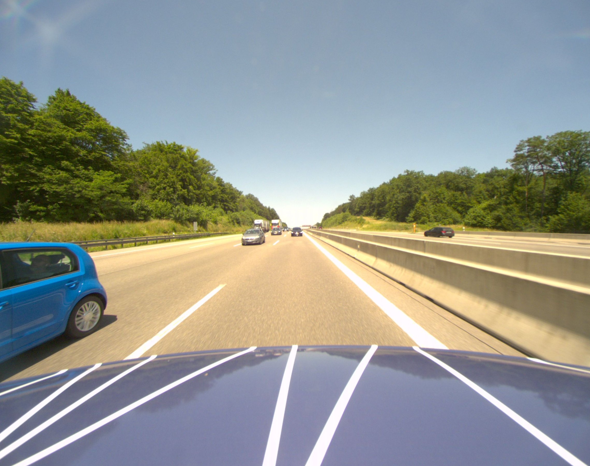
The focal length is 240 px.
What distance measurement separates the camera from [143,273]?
30.9 feet

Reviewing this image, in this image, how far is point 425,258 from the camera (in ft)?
27.6

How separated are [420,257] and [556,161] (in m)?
71.5

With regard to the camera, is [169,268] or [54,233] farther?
[54,233]

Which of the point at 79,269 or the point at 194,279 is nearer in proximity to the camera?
the point at 79,269

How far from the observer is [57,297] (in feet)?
10.2

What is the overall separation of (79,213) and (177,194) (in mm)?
21009

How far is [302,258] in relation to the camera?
12.2 metres

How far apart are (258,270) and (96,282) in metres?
5.66

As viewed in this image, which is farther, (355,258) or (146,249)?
(146,249)

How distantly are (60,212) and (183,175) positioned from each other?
2527 cm

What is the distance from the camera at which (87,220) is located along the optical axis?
30.5m

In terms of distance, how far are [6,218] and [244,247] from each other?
28.7m

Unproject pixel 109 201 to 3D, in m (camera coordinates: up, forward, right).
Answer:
(4.23, 31.84, -25.25)

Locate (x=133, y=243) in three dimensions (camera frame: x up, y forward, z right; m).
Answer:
(-1.27, 27.75, -19.04)

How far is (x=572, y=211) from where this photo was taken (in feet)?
134

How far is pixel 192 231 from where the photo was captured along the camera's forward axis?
4603 centimetres

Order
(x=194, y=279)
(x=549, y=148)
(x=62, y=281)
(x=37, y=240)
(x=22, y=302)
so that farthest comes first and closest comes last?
(x=549, y=148) → (x=37, y=240) → (x=194, y=279) → (x=62, y=281) → (x=22, y=302)

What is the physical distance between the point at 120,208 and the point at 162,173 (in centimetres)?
1751

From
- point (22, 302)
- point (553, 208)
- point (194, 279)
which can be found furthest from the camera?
point (553, 208)

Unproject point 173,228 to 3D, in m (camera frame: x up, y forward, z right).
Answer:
(0.84, 39.46, -20.42)

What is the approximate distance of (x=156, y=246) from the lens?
2531cm

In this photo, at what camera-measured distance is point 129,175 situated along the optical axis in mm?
37644
